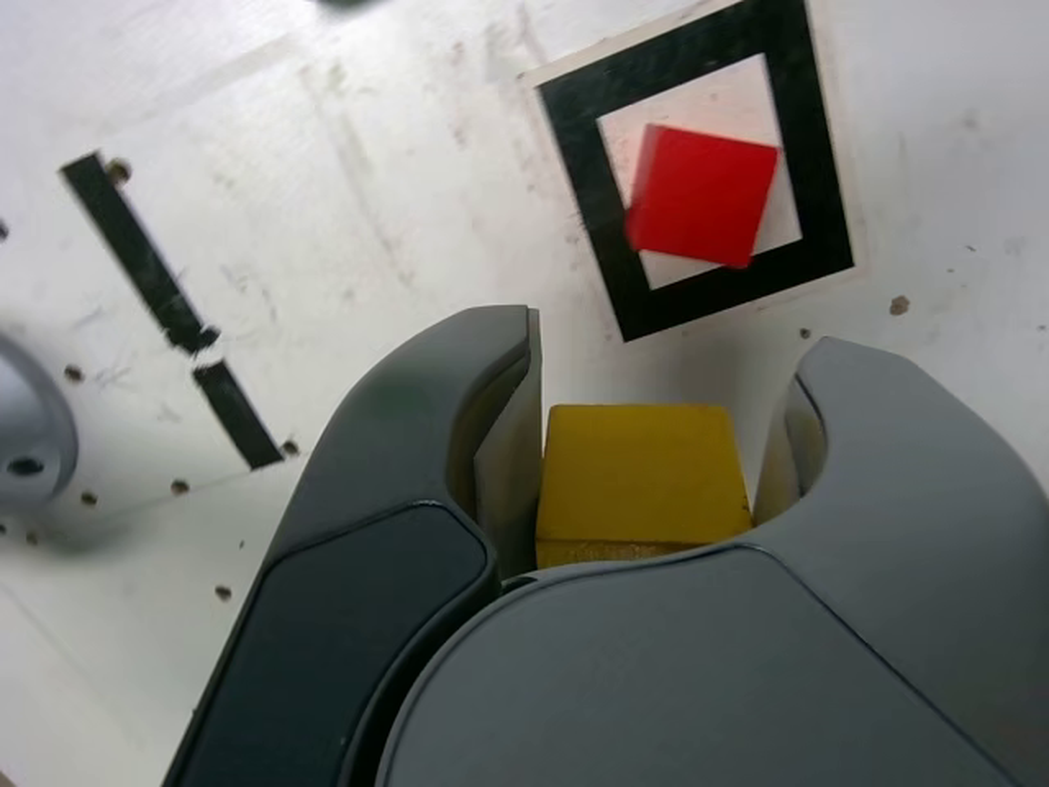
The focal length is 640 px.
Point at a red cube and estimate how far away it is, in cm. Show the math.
Pixel: (700, 184)
Edge pixels: (689, 256), (712, 137)
Size in the image = √((712 - 689)² + (256 - 137)²) = 121 px
Physical size ≈ 3.9 cm
Distance = focal length × physical size / size in the image = 640 × 3.9 / 121 = 20.6 cm
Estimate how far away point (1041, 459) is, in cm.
28.0
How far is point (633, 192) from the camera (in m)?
0.243
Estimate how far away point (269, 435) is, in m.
0.305
